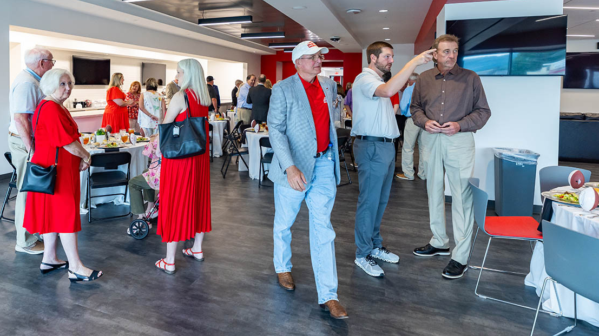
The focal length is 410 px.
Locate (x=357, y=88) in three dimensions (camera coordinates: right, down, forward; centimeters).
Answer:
(46, -63, 322)

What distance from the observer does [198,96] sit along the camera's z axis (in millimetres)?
3250

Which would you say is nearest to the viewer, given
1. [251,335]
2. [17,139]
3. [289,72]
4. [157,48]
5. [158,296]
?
[251,335]

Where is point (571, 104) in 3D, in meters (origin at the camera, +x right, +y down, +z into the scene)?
(8.31, -1.95, 12.43)

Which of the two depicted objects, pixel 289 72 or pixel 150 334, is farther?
pixel 289 72

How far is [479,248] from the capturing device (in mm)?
3924

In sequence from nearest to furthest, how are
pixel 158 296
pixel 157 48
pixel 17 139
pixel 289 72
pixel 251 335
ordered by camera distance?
pixel 251 335 < pixel 158 296 < pixel 17 139 < pixel 157 48 < pixel 289 72

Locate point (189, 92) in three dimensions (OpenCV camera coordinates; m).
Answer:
(-0.86, -0.59, 3.19)

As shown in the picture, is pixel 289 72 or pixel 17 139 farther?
pixel 289 72

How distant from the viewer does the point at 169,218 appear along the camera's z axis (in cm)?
328

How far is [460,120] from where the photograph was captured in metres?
3.32

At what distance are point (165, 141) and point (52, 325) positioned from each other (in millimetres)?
1401

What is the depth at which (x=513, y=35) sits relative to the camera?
494cm

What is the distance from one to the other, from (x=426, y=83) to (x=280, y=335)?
238 centimetres

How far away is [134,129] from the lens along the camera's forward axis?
8.07 meters

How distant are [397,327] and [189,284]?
157 cm

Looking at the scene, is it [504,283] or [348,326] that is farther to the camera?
[504,283]

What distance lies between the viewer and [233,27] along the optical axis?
1236 centimetres

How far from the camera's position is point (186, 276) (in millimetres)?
3269

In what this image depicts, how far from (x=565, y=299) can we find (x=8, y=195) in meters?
5.61

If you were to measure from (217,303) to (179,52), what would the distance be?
11.2 metres

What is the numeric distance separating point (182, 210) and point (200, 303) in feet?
2.63

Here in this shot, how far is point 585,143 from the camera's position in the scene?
8.66m
